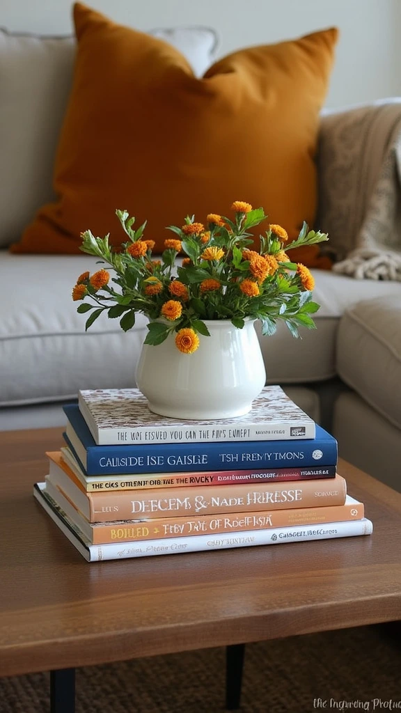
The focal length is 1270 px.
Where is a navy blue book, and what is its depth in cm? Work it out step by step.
Pixel: (191, 452)
Endpoints: (69, 446), (335, 457)
Span in the image = sqrt((335 - 69)^2 + (457 - 446)^2) = 266 px
True span ≈ 23.8 cm
Depth = focal length * true span / span in the image = 1270 * 23.8 / 266 = 113.6 cm
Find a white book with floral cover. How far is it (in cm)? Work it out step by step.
Pixel: (155, 428)
Endpoints: (83, 416), (314, 424)
Span in the image = sqrt((314 - 83)^2 + (424 - 416)^2) = 231 px
True span ≈ 21.0 cm
Depth = focal length * true span / span in the image = 1270 * 21.0 / 231 = 115.5 cm
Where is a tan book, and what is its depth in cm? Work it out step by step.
Pixel: (202, 521)
Endpoints: (76, 525), (363, 516)
Span in the image = sqrt((363 - 76)^2 + (525 - 516)^2) = 287 px
True span ≈ 25.2 cm
Depth = focal length * true span / span in the image = 1270 * 25.2 / 287 = 111.5 cm
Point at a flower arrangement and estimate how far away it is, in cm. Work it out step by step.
Pixel: (200, 277)
Endpoints: (76, 284), (310, 273)
Span in the image = sqrt((310 - 76)^2 + (284 - 273)^2) = 234 px
True span ≈ 21.2 cm
Depth = focal length * true span / span in the image = 1270 * 21.2 / 234 = 115.1 cm
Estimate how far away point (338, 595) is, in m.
1.03
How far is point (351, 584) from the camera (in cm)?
105.0
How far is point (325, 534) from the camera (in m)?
1.14
